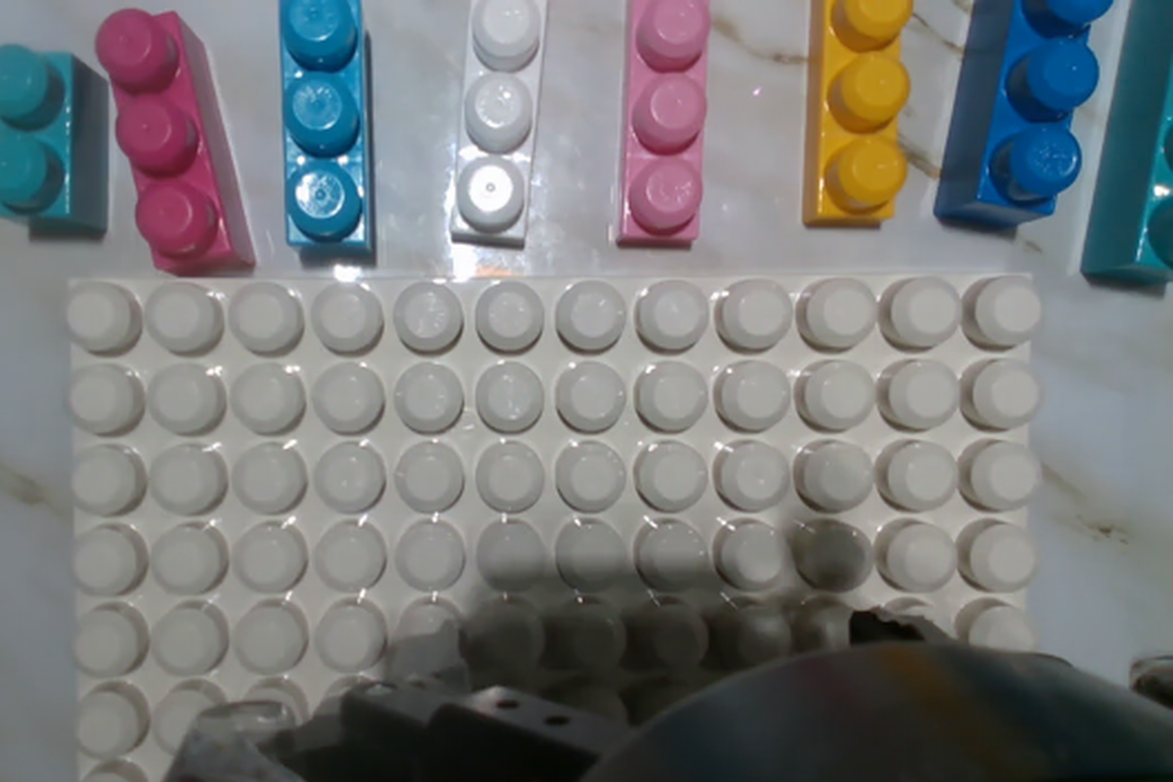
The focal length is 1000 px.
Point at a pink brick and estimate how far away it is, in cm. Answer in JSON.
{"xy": [667, 45], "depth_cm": 38.5}
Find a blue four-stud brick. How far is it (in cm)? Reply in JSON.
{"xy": [341, 45], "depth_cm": 37.1}
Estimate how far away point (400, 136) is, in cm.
42.3
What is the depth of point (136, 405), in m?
0.391
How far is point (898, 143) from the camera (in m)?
0.423
